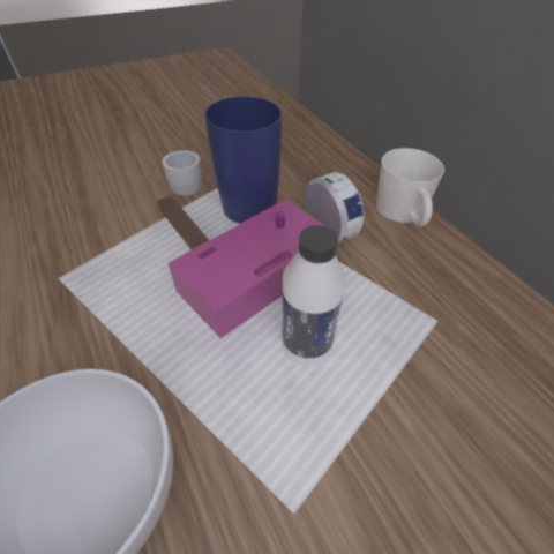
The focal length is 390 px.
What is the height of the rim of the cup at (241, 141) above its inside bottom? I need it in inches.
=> ~5.2 inches
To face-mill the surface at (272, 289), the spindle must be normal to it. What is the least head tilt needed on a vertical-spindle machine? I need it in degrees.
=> ~90 deg
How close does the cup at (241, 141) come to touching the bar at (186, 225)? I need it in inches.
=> ~1.8 inches
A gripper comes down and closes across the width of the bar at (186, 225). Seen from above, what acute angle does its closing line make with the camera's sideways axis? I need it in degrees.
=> ~35 deg
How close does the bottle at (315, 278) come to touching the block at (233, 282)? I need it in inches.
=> ~1.5 inches
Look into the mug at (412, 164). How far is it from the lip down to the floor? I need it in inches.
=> ~2.5 inches
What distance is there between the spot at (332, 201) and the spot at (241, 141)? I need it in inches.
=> ~4.8 inches
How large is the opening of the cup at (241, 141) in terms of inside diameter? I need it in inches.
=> ~3.4 inches
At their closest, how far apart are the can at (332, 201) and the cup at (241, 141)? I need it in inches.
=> ~1.6 inches
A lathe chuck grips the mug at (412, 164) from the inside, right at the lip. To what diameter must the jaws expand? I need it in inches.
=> ~3.1 inches
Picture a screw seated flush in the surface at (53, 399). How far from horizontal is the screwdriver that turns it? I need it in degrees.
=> ~11 deg
